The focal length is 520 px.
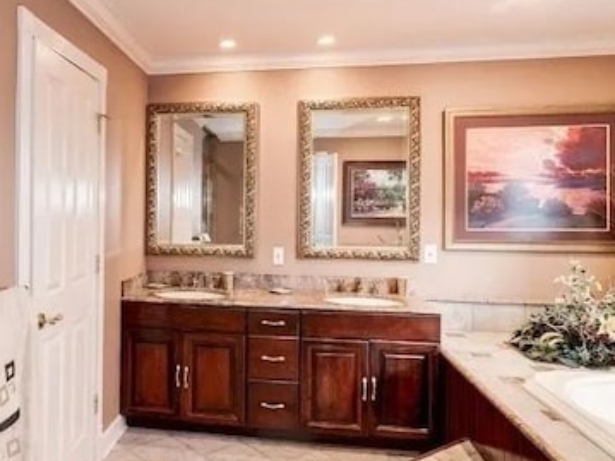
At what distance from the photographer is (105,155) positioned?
2735 millimetres

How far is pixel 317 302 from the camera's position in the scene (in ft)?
10.6

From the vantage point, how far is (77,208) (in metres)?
2.38

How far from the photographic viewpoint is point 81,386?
2.52 m

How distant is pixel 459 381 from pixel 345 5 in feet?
6.55

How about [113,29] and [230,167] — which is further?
[230,167]

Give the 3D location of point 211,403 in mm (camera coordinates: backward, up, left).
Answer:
(-3129, -1034, 589)

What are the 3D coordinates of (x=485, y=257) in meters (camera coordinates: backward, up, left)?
(-3.58, -0.16, -1.10)

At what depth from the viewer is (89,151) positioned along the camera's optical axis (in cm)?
250

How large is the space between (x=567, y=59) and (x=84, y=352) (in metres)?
3.35

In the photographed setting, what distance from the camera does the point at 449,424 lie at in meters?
2.98

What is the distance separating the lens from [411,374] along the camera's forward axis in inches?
123

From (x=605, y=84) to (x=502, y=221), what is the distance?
1031mm

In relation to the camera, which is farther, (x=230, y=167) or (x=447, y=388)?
(x=230, y=167)

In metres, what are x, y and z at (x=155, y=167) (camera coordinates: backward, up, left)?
(-3.52, 0.45, 1.08)

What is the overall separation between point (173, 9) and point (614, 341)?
9.18ft

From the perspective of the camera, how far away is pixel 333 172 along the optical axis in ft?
11.9

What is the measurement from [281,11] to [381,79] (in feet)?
3.41

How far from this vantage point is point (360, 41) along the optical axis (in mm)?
3320

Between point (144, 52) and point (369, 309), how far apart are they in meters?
2.18
